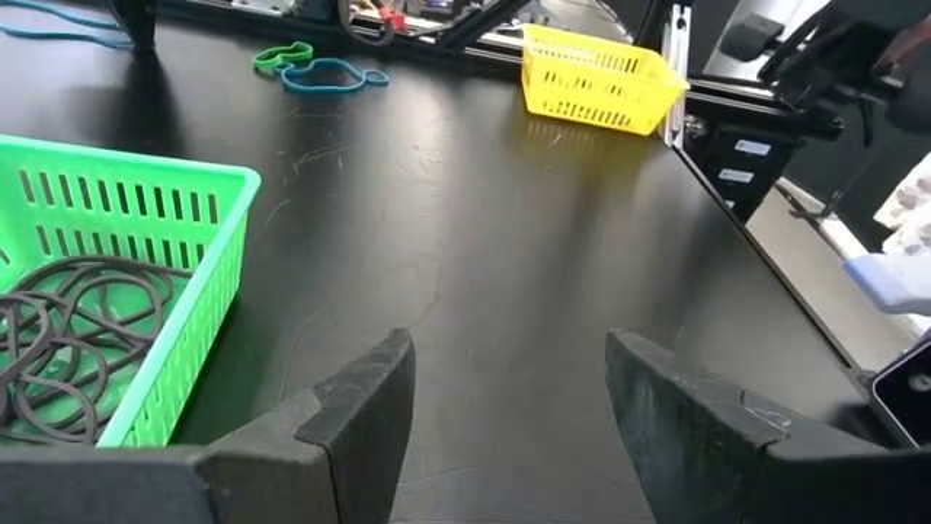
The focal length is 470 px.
Relative to the gripper, how far over to the left or right is the green basket at (176, 312)? Give it in centimetres. No need to be exact. left by 10 cm
How much does the wrist need to advance for the fingertips to be even with the green basket at (176, 312)? Give it in centimetres. No need to be exact. 3 cm
